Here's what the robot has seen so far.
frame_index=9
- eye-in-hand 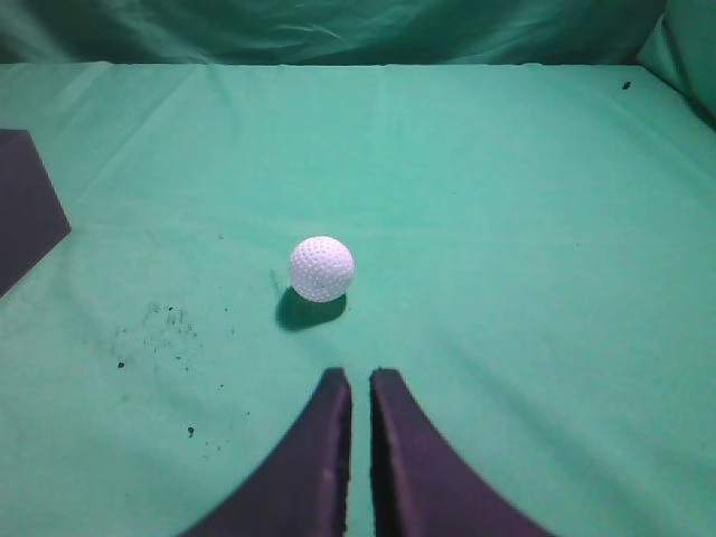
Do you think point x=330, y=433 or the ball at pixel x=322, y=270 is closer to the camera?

Point x=330, y=433.

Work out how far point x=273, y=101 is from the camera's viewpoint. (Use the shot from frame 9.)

61.0 centimeters.

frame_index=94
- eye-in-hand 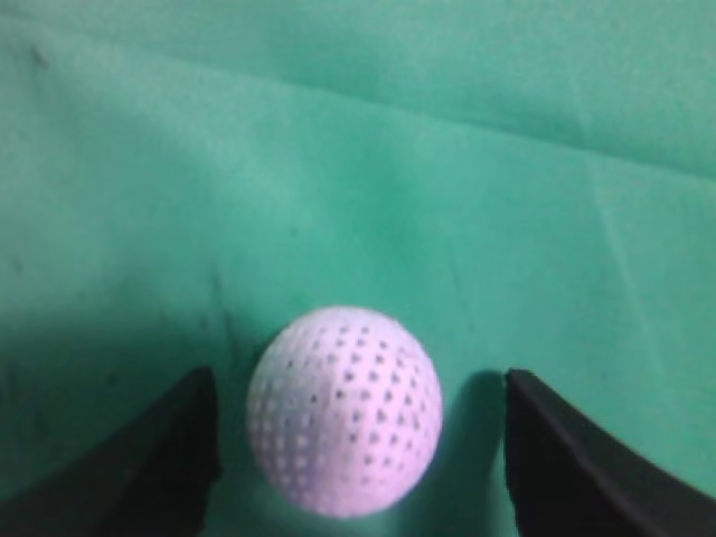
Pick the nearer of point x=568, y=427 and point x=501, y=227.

Point x=568, y=427.

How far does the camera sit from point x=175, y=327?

13.6 centimeters.

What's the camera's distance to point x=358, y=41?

12.4 centimeters.

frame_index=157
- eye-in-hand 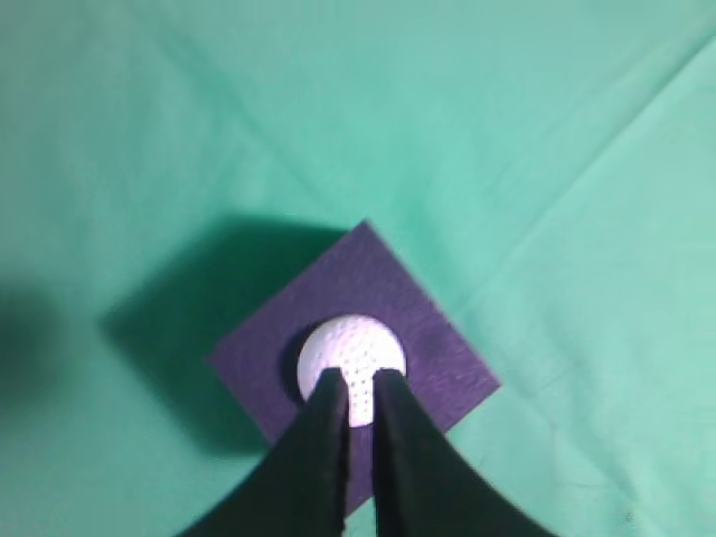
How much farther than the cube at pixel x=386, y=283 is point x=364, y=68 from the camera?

9.1 centimeters.

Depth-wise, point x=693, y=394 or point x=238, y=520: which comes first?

Point x=238, y=520.

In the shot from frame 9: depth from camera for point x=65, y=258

38.9 centimeters.

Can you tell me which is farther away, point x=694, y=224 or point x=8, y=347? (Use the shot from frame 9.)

Point x=694, y=224.

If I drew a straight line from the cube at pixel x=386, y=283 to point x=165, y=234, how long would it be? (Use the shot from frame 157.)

15.1 centimeters.

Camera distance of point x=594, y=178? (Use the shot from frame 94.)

12.6 centimeters.

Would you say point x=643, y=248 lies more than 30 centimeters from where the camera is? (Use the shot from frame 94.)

No.

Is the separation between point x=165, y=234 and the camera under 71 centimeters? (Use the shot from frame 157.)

Yes.

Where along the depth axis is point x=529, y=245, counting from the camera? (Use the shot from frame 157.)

29.9 centimeters.

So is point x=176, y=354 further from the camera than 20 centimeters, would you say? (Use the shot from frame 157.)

Yes.

